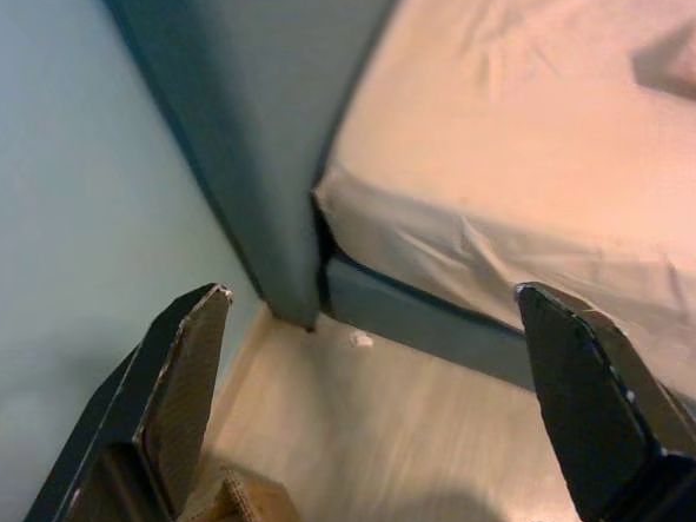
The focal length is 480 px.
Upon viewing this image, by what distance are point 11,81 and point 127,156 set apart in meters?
0.119

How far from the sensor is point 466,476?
2.280 ft

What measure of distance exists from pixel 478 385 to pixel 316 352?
0.268m

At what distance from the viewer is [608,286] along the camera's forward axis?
41.4 centimetres

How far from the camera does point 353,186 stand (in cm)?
48.4

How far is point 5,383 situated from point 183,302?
1.267 feet

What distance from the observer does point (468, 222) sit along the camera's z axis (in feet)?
1.485

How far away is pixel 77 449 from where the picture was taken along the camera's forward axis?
65mm

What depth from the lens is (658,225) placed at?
0.401 meters

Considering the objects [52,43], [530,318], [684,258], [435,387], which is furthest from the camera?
[435,387]

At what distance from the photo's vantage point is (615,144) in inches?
17.57

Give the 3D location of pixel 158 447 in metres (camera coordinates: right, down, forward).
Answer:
(-0.028, 0.028, 0.072)

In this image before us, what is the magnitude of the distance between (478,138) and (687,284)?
0.699ft

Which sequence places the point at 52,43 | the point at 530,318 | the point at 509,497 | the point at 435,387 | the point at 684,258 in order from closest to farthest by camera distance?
the point at 530,318
the point at 52,43
the point at 684,258
the point at 509,497
the point at 435,387

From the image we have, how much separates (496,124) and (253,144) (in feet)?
0.774

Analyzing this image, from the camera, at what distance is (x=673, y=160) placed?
1.408 ft

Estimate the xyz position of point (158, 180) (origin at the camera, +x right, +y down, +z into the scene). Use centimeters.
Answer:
(-18.3, -7.8, 46.2)

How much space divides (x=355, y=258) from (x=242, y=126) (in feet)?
0.845

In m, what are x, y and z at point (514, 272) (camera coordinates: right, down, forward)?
(0.158, 0.011, 0.460)

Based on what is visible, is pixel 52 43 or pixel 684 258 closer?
pixel 52 43

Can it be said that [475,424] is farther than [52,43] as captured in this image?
Yes

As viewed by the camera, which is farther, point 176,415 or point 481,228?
point 481,228

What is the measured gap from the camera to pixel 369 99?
49.1cm
